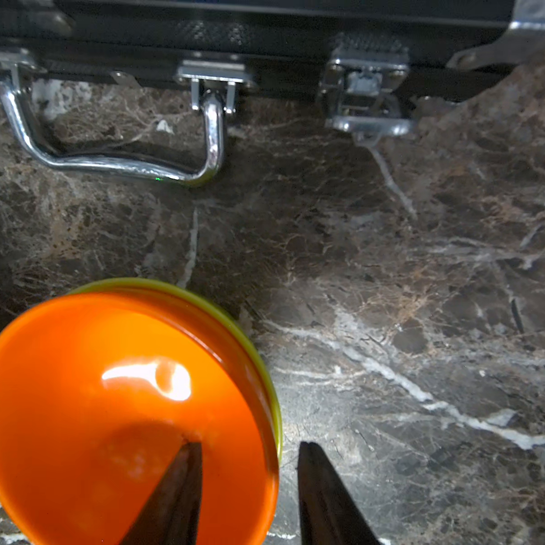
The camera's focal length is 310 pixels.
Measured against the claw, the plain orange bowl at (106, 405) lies left.
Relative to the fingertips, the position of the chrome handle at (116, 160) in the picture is higher.
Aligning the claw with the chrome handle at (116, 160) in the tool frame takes 6.5 centimetres left and 7.0 centimetres up.
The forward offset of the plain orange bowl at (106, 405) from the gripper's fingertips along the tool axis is 3.2 centimetres.
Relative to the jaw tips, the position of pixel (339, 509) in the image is lower.
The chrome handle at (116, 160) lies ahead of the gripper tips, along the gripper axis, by 9.6 centimetres.
